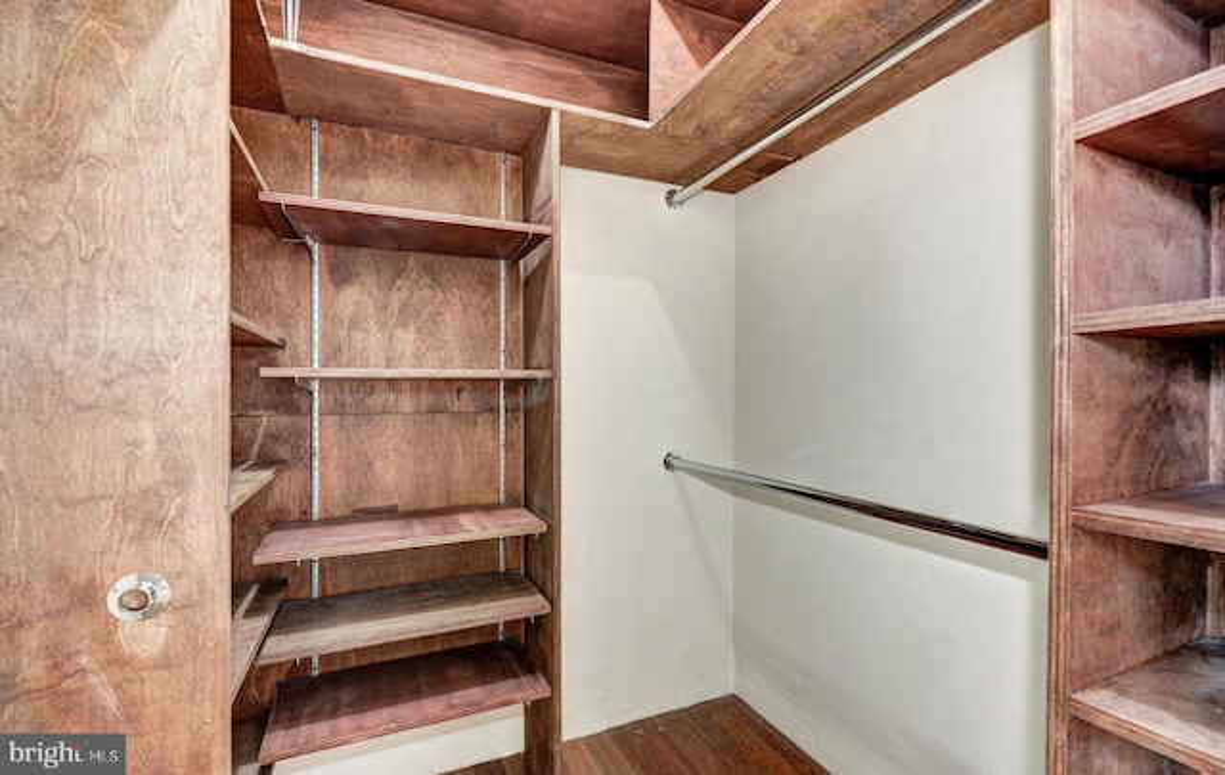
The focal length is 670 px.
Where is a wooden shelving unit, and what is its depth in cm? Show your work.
Location: (400, 435)
Opposite edges: (349, 67), (406, 728)
Apparent size = √((406 - 349)² + (728 - 67)²) = 663 px
Real size ≈ 184.8 cm
Depth = focal length · real size / apparent size = 670 · 184.8 / 663 = 186.8 cm
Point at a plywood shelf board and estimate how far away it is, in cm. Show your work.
Location: (397, 613)
Opposite edges: (267, 640), (538, 594)
Apparent size = √((538 - 267)² + (640 - 594)²) = 275 px
Real size ≈ 71.2 cm
Depth = focal length · real size / apparent size = 670 · 71.2 / 275 = 173.5 cm
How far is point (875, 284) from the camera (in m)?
1.874
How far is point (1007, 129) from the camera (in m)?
1.561
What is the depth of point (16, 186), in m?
1.116
